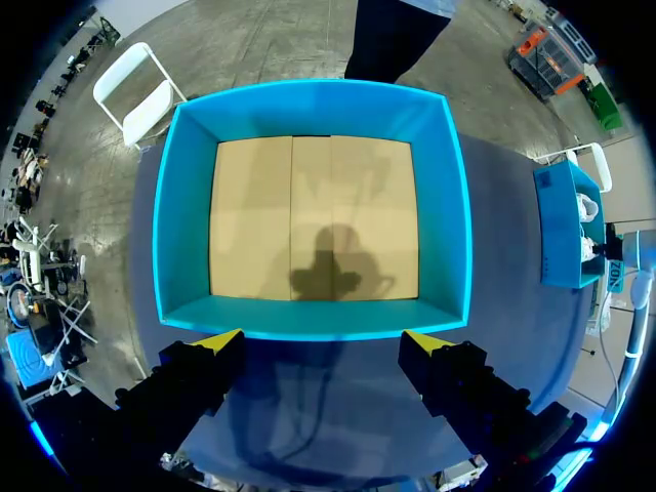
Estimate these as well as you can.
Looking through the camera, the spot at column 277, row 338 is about 8.1 in away.
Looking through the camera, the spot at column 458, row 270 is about 8.7 in away.
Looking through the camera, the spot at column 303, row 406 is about 13.5 in away.
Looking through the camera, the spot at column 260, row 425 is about 13.4 in away.
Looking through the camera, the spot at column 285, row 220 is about 13.3 in away.
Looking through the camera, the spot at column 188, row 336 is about 13.3 in away.
